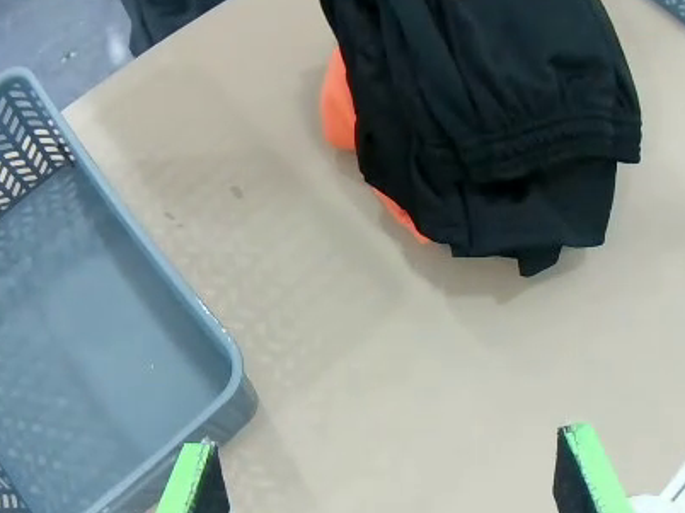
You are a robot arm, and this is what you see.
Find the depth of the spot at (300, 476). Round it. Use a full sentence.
Seen from the camera, the spot at (300, 476) lies at a depth of 42 cm.
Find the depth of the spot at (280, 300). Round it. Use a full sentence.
Seen from the camera, the spot at (280, 300) lies at a depth of 47 cm.
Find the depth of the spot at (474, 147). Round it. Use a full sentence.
Seen from the camera, the spot at (474, 147) lies at a depth of 37 cm.
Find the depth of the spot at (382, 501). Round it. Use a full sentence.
Seen from the camera, the spot at (382, 501) lies at a depth of 41 cm.
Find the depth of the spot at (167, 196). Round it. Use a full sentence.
Seen from the camera, the spot at (167, 196) lies at a depth of 50 cm.
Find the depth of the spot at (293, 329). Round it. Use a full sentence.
Seen from the camera, the spot at (293, 329) lies at a depth of 46 cm.
